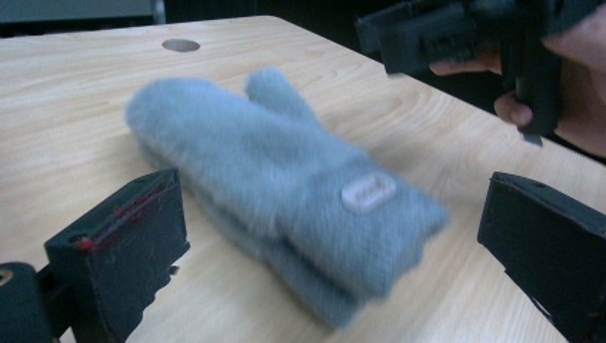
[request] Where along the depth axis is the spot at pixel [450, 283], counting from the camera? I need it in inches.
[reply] 7.8
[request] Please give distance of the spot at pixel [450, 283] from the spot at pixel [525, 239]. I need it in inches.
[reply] 5.5
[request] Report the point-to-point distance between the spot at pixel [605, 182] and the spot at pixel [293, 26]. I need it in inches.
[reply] 20.2
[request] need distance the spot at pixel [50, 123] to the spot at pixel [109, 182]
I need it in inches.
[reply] 3.8
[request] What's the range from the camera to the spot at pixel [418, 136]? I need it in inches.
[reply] 13.4
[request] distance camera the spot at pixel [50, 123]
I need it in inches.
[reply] 10.1
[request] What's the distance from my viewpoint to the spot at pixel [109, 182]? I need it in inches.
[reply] 8.6
